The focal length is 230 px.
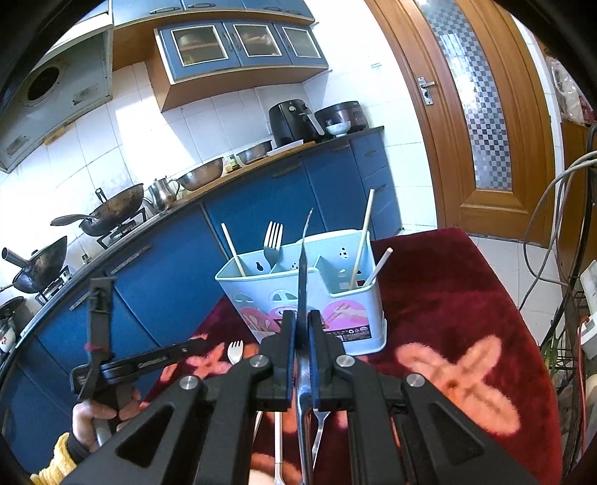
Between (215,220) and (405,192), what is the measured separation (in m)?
1.32

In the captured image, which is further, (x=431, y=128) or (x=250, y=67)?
(x=431, y=128)

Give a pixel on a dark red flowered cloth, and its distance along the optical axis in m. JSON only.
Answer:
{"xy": [455, 299], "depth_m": 0.278}

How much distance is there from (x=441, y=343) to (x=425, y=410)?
235 mm

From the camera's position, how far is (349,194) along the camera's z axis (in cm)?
116.0

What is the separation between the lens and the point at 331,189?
1.06 m

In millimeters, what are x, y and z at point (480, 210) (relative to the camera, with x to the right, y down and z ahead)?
(1149, -308, 1098)

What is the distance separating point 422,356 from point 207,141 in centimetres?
135.1

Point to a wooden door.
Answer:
(478, 112)

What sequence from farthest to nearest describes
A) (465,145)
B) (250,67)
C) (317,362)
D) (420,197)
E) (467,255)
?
(420,197), (465,145), (250,67), (467,255), (317,362)

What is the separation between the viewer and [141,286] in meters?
0.58

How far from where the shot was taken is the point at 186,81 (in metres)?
0.69

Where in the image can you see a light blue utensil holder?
(310, 295)

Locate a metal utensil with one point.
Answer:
[303,269]

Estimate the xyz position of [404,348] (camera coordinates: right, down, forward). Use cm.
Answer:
(13.2, 11.2, 25.0)

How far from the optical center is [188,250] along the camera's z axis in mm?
675

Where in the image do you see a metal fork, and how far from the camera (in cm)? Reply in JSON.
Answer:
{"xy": [273, 239], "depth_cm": 29.5}

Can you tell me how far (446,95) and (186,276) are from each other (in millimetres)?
1571

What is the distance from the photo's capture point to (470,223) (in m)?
1.19

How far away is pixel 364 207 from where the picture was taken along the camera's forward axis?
1.26m

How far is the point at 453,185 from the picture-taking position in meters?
1.16

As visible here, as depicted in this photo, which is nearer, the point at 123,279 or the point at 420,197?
the point at 123,279
